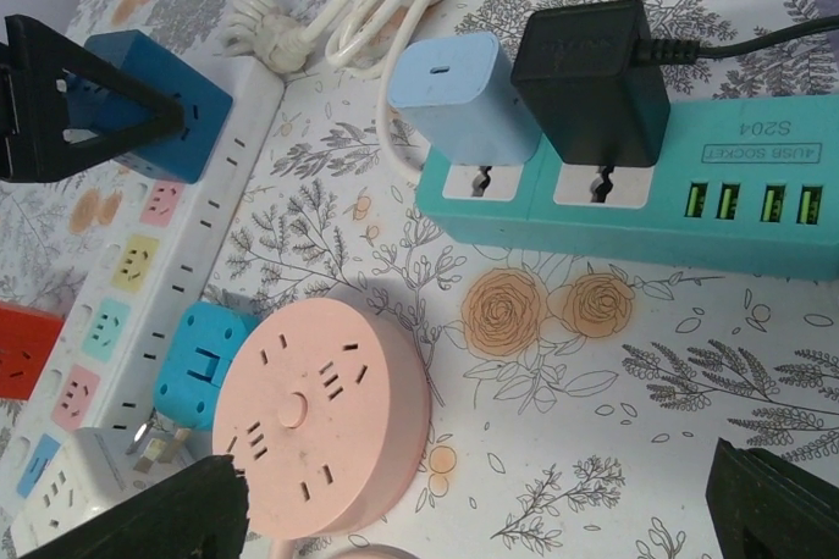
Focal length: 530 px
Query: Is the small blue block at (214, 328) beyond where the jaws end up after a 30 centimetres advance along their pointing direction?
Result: no
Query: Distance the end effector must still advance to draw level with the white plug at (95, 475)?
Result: about 9.5 centimetres
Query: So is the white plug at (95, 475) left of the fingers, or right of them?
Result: left
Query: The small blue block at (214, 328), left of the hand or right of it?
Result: left
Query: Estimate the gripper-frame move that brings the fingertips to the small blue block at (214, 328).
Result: 14.8 centimetres to the left / 6.4 centimetres down / 17.1 centimetres forward
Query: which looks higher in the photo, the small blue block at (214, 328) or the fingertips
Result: the small blue block at (214, 328)
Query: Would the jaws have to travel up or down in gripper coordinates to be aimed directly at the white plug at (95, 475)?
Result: down
